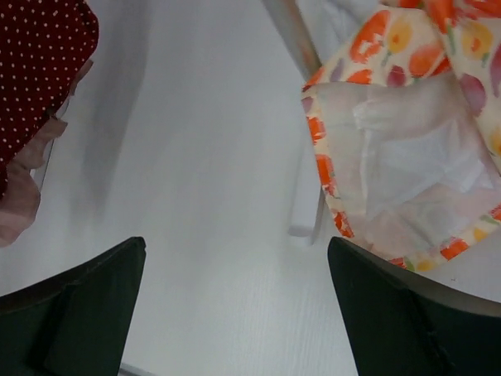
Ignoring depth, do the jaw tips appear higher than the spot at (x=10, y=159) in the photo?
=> no
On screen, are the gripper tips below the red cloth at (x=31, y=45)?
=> yes
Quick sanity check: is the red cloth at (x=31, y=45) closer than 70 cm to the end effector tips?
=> yes
